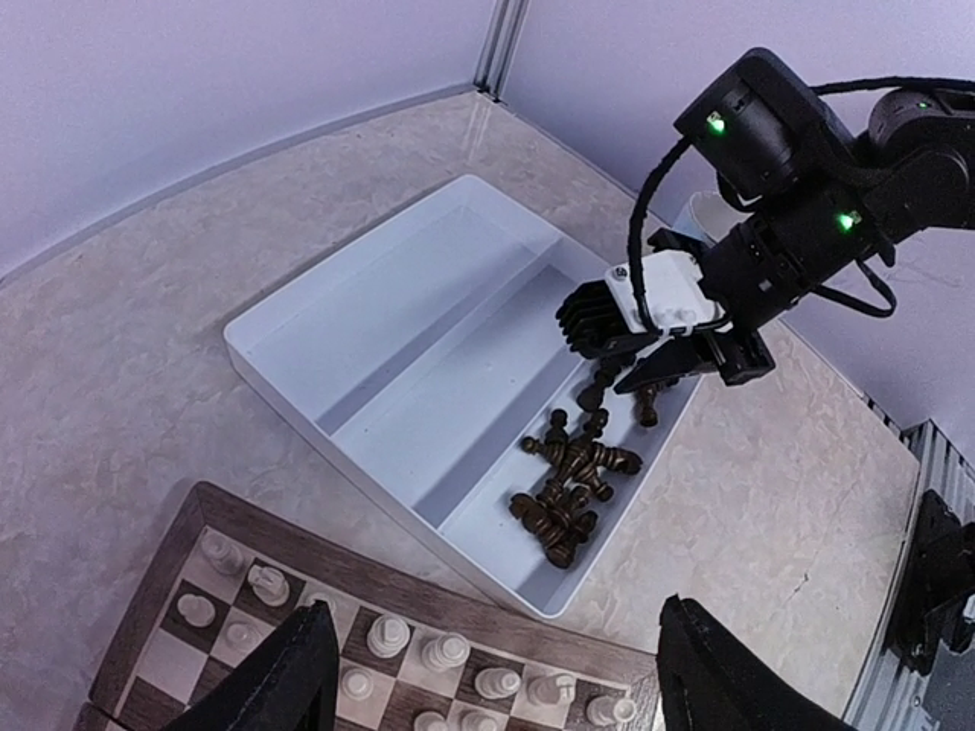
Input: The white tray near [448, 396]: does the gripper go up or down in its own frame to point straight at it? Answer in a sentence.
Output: For pointing at the white tray near [448, 396], the required vertical shift in the tool frame is down.
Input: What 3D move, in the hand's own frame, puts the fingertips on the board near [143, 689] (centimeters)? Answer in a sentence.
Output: 17.3 centimetres to the left, 14.4 centimetres down and 4.4 centimetres forward to get there.
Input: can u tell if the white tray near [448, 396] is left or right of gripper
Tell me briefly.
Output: Left.
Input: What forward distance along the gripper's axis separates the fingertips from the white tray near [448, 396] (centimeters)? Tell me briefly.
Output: 25.9 centimetres.
